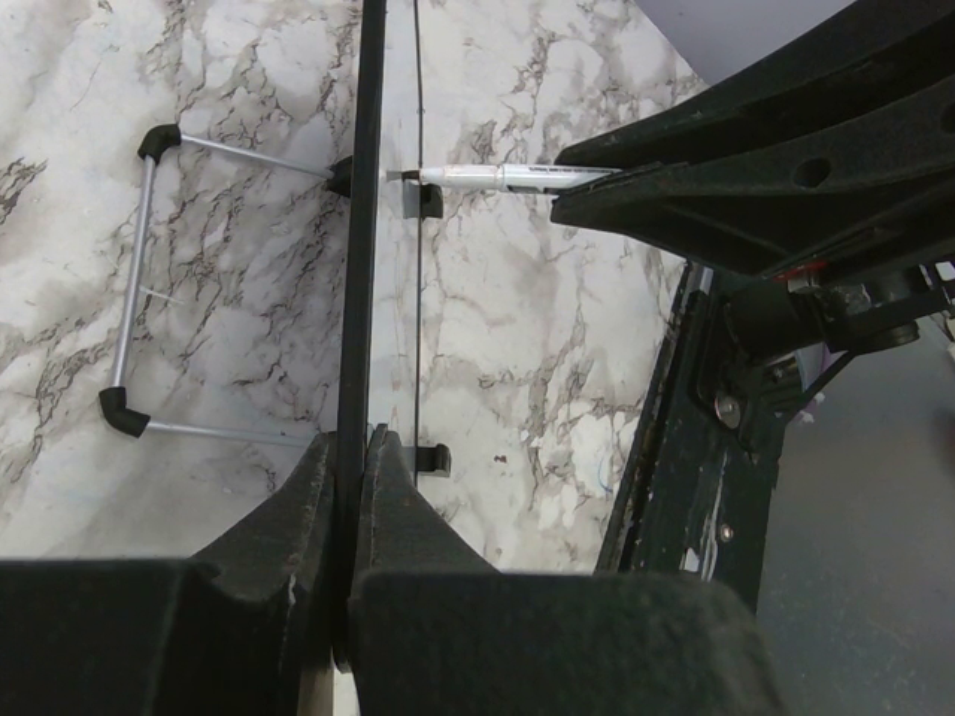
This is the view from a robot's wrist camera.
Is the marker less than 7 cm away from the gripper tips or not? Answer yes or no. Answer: No.
